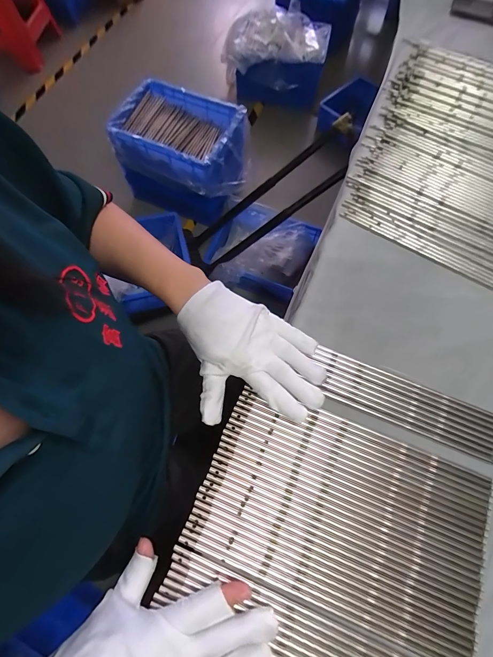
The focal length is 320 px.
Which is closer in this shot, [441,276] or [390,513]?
[390,513]

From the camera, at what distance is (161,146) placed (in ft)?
3.31

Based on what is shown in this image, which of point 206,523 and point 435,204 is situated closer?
point 206,523

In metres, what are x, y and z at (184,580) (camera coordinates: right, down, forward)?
(-0.052, 0.211, 0.267)

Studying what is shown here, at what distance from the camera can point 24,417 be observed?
18.3 centimetres

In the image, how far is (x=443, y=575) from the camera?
0.904 feet

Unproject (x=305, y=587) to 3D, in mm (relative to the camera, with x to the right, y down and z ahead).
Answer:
(50, 219, 270)

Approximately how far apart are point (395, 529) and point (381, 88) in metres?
0.61

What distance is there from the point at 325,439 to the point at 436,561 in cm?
13.4

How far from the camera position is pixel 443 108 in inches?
18.04

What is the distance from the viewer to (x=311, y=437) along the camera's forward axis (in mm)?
315

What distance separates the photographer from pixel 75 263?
250mm

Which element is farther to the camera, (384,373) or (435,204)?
(435,204)

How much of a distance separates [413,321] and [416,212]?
15.2 centimetres

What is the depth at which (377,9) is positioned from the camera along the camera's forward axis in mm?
1637

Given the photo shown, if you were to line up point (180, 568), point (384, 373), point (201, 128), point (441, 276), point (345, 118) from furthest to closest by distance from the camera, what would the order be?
point (201, 128)
point (345, 118)
point (441, 276)
point (384, 373)
point (180, 568)

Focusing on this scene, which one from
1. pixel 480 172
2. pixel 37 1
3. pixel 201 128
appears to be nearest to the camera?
pixel 480 172

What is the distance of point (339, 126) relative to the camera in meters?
0.89

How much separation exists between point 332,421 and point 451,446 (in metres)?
0.12

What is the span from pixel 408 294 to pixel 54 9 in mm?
1998

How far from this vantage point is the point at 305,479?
30.1 centimetres

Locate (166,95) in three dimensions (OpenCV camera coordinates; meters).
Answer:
(-0.279, -0.808, 1.108)

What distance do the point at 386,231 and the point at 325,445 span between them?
0.911ft
